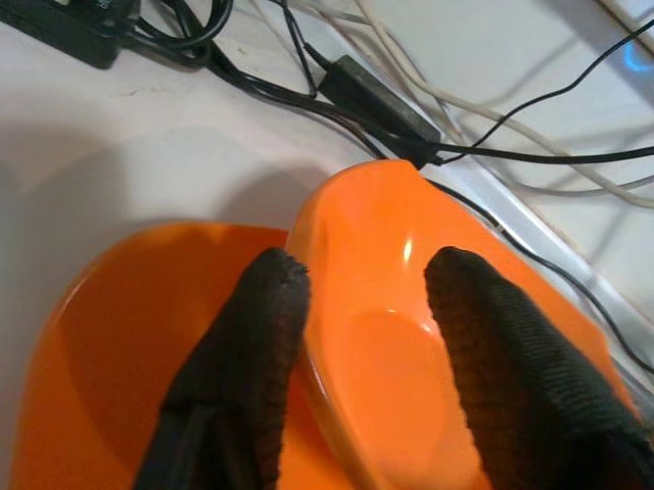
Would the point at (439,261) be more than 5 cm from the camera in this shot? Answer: yes
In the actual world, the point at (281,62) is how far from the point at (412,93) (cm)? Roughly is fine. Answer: 14
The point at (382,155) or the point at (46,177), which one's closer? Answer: point at (46,177)
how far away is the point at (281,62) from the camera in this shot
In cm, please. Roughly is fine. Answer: 35
